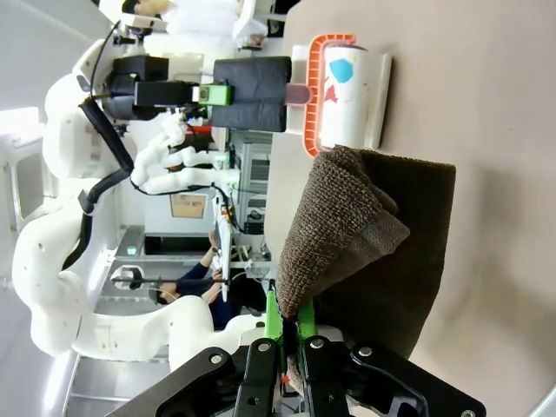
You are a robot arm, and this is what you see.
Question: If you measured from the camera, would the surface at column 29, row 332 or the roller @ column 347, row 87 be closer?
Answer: The roller @ column 347, row 87, it seems.

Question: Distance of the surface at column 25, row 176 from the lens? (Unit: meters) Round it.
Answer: It's 2.15 m away.

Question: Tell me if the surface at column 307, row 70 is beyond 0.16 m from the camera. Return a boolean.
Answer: true

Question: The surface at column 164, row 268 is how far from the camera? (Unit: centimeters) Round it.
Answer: Its depth is about 498 cm.

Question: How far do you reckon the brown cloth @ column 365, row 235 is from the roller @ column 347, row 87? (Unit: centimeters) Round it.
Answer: Looks like 22 cm.

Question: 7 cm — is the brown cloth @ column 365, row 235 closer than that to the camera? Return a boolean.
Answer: false

